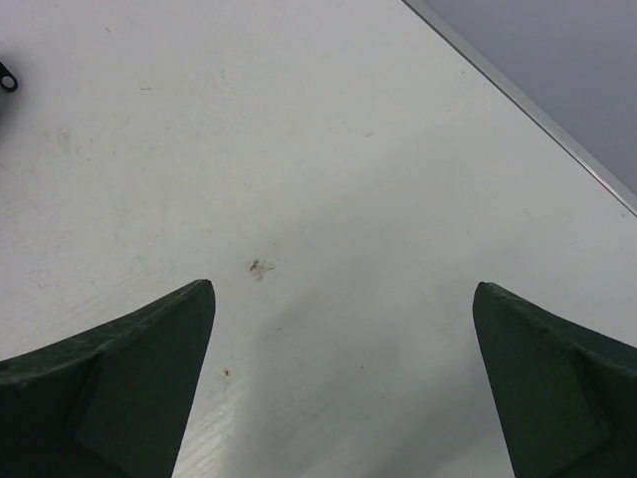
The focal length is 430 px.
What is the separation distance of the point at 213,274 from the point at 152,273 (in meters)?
0.030

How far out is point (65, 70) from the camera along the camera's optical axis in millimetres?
284

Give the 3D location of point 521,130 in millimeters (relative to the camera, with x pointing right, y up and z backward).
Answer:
(122, 65, -250)

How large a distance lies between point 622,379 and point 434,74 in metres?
0.244

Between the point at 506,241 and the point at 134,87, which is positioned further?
the point at 134,87

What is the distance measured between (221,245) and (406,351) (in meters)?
0.106

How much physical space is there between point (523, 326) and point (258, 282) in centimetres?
13.8

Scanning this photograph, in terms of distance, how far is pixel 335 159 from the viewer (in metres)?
0.246

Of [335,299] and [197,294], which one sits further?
[335,299]

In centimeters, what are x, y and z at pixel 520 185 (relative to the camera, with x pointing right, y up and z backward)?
(11.3, 3.0, -23.4)

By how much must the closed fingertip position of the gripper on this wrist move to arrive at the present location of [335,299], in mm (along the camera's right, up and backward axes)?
(0, -11, -62)

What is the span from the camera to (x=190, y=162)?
249mm

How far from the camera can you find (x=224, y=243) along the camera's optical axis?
0.743ft

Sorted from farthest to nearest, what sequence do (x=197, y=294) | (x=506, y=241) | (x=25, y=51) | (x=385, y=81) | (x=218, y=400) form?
1. (x=25, y=51)
2. (x=385, y=81)
3. (x=506, y=241)
4. (x=218, y=400)
5. (x=197, y=294)

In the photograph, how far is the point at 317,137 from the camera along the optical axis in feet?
0.831

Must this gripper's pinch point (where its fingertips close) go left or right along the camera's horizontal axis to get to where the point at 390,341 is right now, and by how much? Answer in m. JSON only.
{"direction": "right", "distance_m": 0.025}

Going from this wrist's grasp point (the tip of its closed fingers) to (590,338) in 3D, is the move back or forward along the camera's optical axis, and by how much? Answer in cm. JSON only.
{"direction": "back", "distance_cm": 6.0}

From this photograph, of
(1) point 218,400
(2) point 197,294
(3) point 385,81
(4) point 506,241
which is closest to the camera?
(2) point 197,294

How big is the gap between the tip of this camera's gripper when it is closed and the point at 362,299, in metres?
0.063

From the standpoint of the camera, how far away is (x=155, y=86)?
27.5cm

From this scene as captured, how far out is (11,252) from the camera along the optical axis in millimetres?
230

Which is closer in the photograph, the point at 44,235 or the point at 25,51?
the point at 44,235

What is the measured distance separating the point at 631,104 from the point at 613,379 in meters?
0.232

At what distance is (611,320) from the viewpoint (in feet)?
0.653

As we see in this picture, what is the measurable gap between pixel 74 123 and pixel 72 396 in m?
0.235

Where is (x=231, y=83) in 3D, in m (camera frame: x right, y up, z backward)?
(-0.054, 0.098, -0.274)

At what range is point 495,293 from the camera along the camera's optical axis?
0.418 ft
